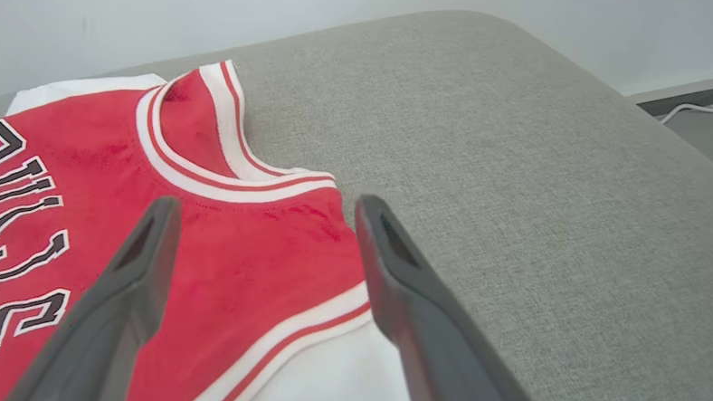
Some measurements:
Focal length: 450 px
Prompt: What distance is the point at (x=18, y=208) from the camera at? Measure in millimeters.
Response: 212

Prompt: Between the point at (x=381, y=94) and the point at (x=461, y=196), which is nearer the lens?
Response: point at (x=461, y=196)

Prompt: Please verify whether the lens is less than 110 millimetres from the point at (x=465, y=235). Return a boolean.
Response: false

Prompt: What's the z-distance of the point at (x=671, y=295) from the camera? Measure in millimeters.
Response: 213

